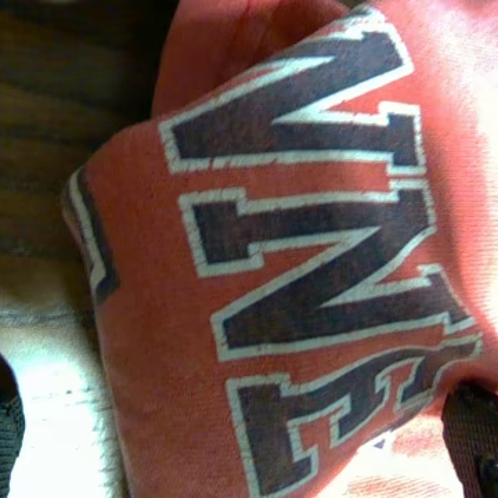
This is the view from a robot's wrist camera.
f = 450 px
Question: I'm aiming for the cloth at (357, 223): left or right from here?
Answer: right

